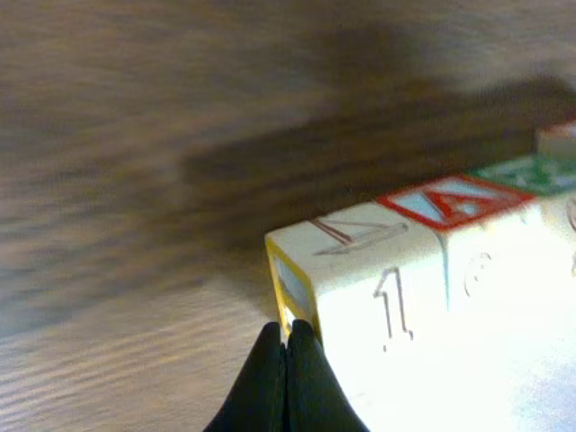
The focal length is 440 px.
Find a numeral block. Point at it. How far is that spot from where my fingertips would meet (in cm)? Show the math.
Where the fingertips would meet: pixel (287, 344), depth ~ 9.5 cm
Numeral block: pixel (357, 260), depth ~ 9.3 cm
Ahead = object depth - fingertip depth = 9.3 - 9.5 = -0.2 cm
Right of the fingertips ~ 1.5 cm
Down from the fingertips ~ -1.9 cm
Straight-line distance = sqrt(ahead**2 + right**2 + down**2) = sqrt((-0.2)**2 + 1.5**2 + (-1.9)**2) = 2.4 cm
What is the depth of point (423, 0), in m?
0.115
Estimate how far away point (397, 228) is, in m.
0.102
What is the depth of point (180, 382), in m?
0.113
